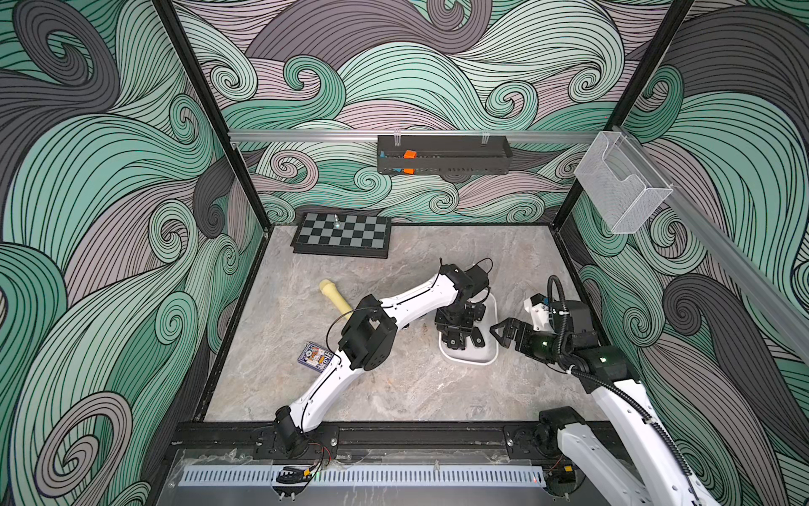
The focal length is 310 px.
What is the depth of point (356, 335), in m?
0.60
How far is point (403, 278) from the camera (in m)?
1.06
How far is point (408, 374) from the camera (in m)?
0.86
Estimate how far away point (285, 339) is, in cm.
92.8
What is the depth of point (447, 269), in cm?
70.6
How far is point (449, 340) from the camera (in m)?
0.89
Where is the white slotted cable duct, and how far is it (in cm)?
(530, 475), 70.9 cm
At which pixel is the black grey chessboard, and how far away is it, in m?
(318, 233), 1.155 m
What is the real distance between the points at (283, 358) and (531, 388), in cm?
70.3
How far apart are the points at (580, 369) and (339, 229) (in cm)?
89.5
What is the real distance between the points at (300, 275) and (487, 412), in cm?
72.1
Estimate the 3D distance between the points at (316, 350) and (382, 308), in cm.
40.3
